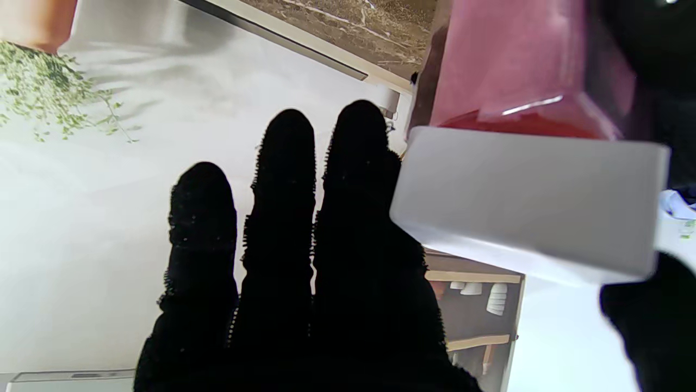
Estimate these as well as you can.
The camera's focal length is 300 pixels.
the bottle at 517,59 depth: 8 centimetres
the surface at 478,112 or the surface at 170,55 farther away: the surface at 170,55
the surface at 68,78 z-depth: 44 centimetres
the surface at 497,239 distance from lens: 7 centimetres
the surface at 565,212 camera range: 6 centimetres
